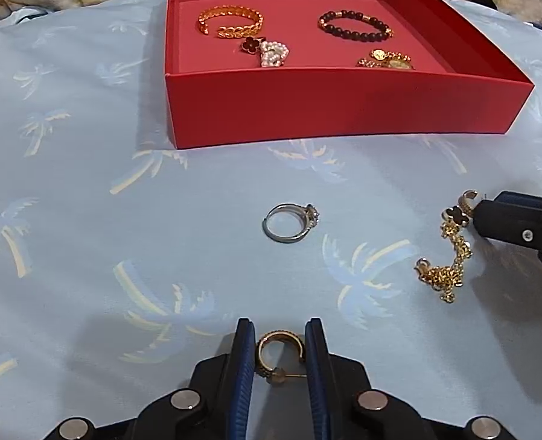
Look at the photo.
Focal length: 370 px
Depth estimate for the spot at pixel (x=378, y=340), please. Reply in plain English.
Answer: The range from the camera to the spot at pixel (x=378, y=340) is 130 millimetres.
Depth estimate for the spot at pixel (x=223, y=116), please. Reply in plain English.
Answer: The range from the camera to the spot at pixel (x=223, y=116) is 189 millimetres.
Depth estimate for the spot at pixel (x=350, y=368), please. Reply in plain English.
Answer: The range from the camera to the spot at pixel (x=350, y=368) is 90 millimetres.
